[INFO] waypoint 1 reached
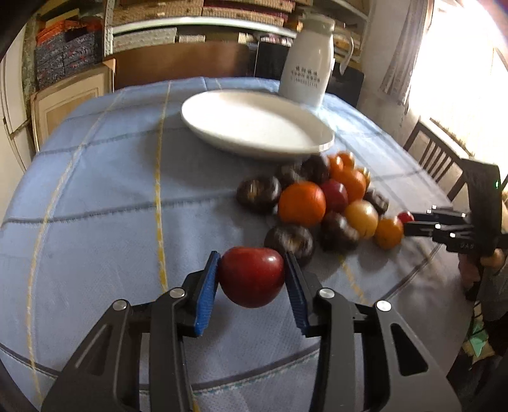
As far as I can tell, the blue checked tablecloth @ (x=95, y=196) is 171 millimetres from the camera.
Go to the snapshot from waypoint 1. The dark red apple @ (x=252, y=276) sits 99 millimetres from the camera.
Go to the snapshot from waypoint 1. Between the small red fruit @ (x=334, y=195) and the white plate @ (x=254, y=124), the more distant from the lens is the white plate.
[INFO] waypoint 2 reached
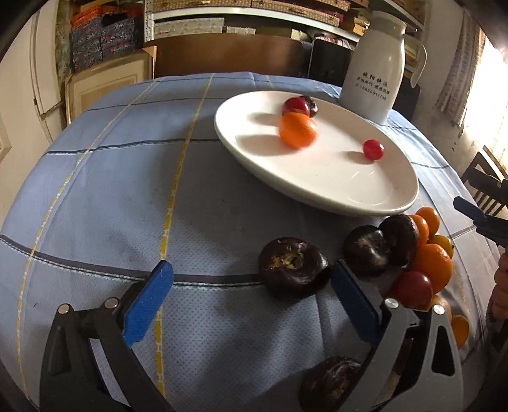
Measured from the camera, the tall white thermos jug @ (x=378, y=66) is 272 millimetres away.
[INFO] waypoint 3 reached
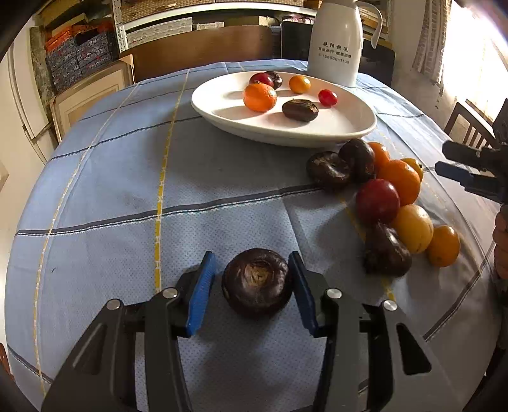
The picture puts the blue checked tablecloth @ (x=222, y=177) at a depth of 176 millimetres.
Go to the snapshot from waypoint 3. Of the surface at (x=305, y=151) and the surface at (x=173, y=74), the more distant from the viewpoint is the surface at (x=173, y=74).
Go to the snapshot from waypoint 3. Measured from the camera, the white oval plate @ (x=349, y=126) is 225 millimetres away.
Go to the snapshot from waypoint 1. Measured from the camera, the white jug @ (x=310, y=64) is 404 millimetres away.
